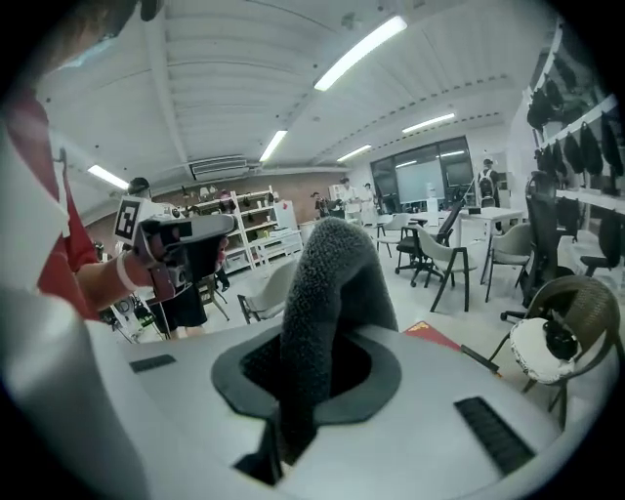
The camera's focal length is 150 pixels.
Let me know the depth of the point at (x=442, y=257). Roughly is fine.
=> 1.0 m
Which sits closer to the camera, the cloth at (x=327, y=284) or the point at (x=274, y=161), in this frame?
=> The cloth at (x=327, y=284)
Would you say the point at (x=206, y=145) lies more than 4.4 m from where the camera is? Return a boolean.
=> False
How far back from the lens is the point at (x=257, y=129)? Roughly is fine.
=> 2.3 m
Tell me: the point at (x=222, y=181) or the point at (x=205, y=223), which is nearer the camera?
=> The point at (x=205, y=223)
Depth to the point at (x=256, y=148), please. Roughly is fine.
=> 3.1 m
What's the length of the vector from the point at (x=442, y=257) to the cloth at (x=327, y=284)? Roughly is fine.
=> 1.4 m
